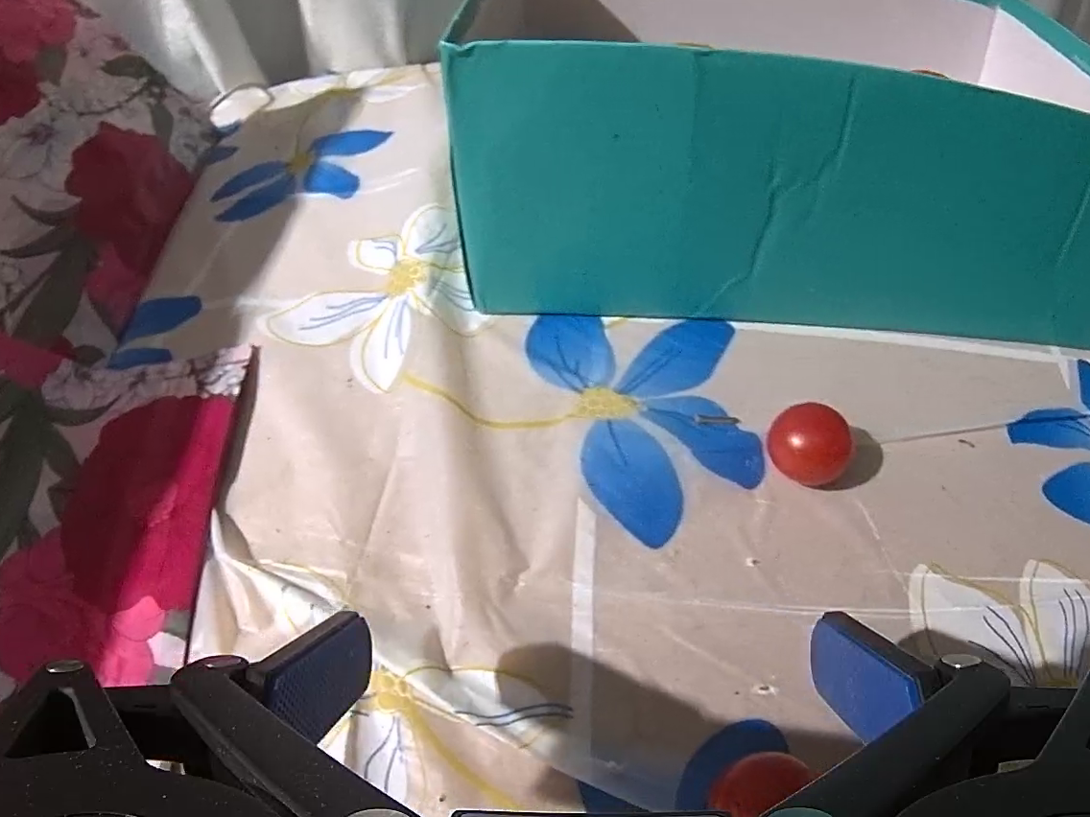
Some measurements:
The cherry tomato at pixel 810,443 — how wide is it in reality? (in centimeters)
A grasp on the cherry tomato at pixel 810,443 requires a jaw opening of about 2.8 centimeters.

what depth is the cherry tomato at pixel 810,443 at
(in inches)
In camera coordinates, the cherry tomato at pixel 810,443 has a depth of 8.3 inches.

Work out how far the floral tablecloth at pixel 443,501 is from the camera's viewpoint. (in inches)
The floral tablecloth at pixel 443,501 lies at roughly 8.5 inches from the camera.

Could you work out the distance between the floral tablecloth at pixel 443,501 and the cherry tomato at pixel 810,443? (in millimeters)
The distance from the floral tablecloth at pixel 443,501 to the cherry tomato at pixel 810,443 is 113 millimeters.

